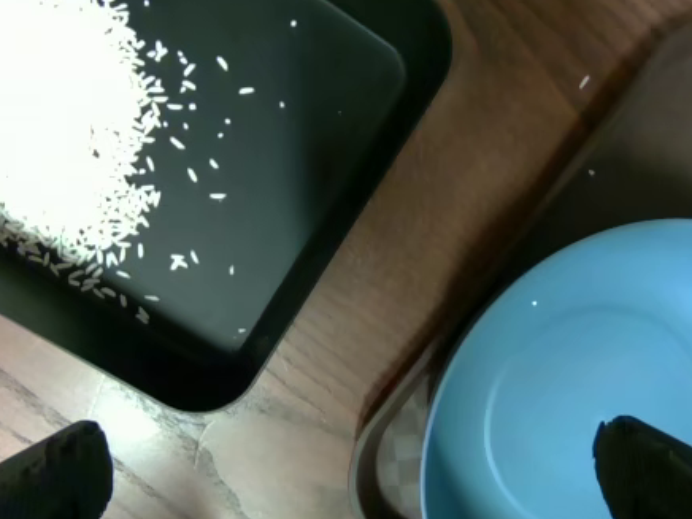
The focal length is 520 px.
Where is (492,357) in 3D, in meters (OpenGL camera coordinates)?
(0.069, -0.046, -0.241)

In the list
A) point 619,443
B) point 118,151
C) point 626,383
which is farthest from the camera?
point 626,383

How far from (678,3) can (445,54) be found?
0.431 feet

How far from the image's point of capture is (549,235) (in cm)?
24.4

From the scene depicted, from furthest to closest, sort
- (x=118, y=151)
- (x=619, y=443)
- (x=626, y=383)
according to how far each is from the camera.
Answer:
(x=626, y=383) → (x=118, y=151) → (x=619, y=443)

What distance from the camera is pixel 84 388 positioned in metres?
0.234

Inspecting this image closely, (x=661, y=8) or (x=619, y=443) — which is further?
(x=661, y=8)

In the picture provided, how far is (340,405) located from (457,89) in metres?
0.157

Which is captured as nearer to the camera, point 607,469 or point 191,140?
point 607,469

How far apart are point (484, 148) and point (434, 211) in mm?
38

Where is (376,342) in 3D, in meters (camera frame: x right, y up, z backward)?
(0.015, -0.039, -0.243)

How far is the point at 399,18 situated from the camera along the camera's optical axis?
22.0cm

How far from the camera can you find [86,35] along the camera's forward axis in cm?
22.0

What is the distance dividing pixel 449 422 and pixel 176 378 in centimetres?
12.3

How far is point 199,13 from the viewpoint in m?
0.222

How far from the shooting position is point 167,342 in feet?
0.759

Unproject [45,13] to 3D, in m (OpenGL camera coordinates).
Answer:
(-0.127, 0.104, -0.218)

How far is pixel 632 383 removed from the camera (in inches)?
9.92

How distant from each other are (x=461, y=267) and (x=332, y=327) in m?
0.067

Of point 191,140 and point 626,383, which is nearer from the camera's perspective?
point 191,140

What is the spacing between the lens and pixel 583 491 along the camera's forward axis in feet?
0.837

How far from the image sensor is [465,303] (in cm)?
24.5

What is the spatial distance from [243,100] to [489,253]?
0.132 m
